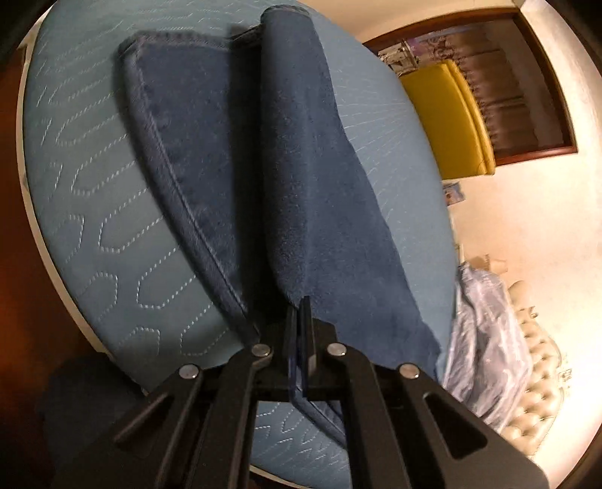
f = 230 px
Operator: Which would the camera see as farther away: the grey duvet at x=485, y=339 or the yellow armchair at x=448, y=120?
Robot: the yellow armchair
Operator: distance the grey duvet at x=485, y=339 and the yellow armchair at x=448, y=120
Robot: 132.1 cm
Operator: Work out how far the spot at pixel x=141, y=123 is from the camera's viewpoint.
Robot: 9.3 cm
Operator: The spot at pixel x=207, y=265 and the spot at pixel x=452, y=147: which one is nearer to the camera?
Robot: the spot at pixel x=207, y=265
Operator: Am I right that the spot at pixel x=326, y=433 is closer to the camera than the spot at pixel x=139, y=236, or not? True or false?
Robot: false
Operator: How far would I have to move to get from the spot at pixel x=326, y=433 to the spot at pixel x=139, y=236 in a straight line?
Robot: 21.6 cm
Operator: i need the depth for the spot at pixel x=155, y=155
Robot: 10.0 cm
Operator: How far off is the spot at pixel x=145, y=195 from whoever took this picture?
Robot: 9.8 cm
